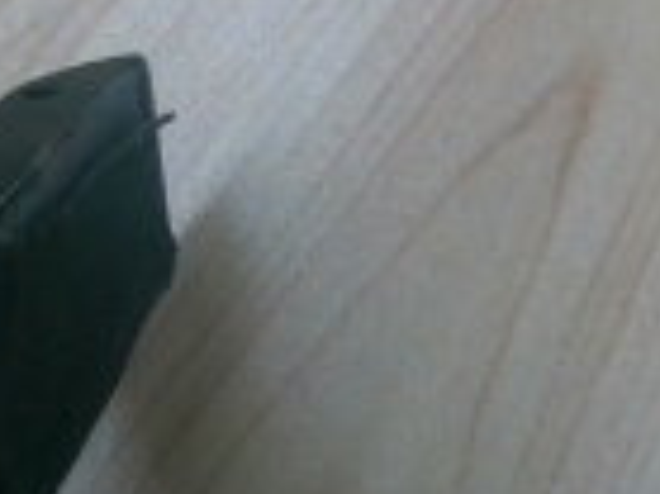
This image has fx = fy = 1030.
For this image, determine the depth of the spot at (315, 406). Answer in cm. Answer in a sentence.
Looking through the camera, the spot at (315, 406) is about 10.0 centimeters away.
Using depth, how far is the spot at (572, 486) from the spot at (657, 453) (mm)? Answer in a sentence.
In the real scene, the spot at (572, 486) and the spot at (657, 453) are separated by 9 millimeters, point to point.
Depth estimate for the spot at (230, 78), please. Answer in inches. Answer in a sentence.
The camera sees the spot at (230, 78) at a depth of 4.4 inches.
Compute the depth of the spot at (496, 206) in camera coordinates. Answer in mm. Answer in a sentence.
Measured from the camera, the spot at (496, 206) is 104 millimeters away.
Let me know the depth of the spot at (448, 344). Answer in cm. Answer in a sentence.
The spot at (448, 344) has a depth from the camera of 10.0 centimeters.
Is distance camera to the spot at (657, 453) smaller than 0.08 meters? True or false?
False.
